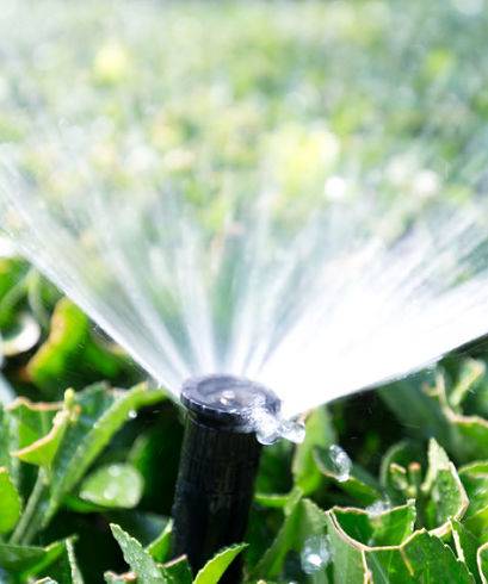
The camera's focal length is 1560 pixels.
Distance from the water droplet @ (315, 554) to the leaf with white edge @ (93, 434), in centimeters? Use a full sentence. The direct distance between the leaf with white edge @ (93, 434) and the water droplet @ (315, 554) works out to 8.0 cm.
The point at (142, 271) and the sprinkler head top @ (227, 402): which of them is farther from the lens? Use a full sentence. Of the pair the point at (142, 271) and the sprinkler head top @ (227, 402), the one farther out is the point at (142, 271).
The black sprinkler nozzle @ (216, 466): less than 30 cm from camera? No
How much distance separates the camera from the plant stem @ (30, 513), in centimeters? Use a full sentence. The depth of the plant stem @ (30, 513) is 47.5 cm.
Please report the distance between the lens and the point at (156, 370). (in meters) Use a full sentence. The point at (156, 370) sits 0.486 m from the camera.
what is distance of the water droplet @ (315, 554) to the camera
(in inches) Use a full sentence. The camera sees the water droplet @ (315, 554) at a depth of 17.5 in.
